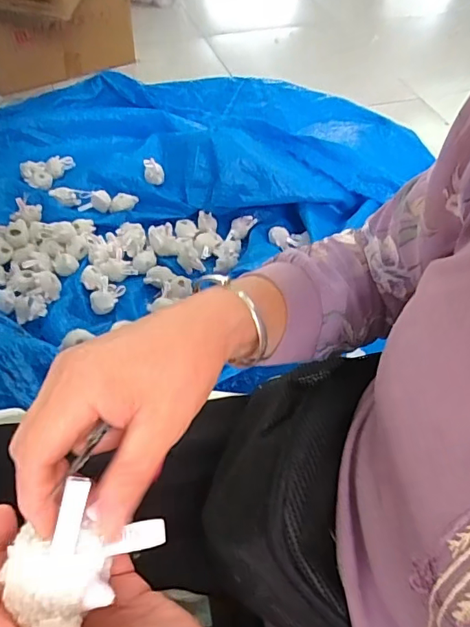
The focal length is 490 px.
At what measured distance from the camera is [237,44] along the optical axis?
77.83 inches

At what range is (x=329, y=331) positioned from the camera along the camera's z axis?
0.361m

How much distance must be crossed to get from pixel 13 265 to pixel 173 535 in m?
0.820

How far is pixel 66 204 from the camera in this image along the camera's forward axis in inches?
46.12

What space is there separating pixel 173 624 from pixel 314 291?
224mm

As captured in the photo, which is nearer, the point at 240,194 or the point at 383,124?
the point at 240,194

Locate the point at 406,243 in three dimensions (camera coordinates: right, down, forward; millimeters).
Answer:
(120, -49, 340)

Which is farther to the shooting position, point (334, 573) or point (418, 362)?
point (334, 573)

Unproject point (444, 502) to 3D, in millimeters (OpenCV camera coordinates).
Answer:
(98, 88, 227)

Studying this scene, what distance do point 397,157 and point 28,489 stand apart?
3.992 feet

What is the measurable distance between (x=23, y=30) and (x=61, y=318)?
830mm

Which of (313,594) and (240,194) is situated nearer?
(313,594)

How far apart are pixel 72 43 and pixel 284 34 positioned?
111.3 centimetres

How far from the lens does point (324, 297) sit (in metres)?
0.354

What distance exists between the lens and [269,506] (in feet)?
1.000

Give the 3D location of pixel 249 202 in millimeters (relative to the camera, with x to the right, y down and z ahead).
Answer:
(34, -261, 1143)

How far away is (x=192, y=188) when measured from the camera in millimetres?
1187

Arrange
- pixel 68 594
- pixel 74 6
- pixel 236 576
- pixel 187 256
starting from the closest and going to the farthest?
pixel 68 594 → pixel 236 576 → pixel 187 256 → pixel 74 6

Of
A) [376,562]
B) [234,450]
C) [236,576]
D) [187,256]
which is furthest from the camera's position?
[187,256]

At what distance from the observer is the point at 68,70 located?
150.1 cm

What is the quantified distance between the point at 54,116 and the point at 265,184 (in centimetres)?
64.2

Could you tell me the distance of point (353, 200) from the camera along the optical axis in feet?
3.796

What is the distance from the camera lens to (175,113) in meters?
1.338
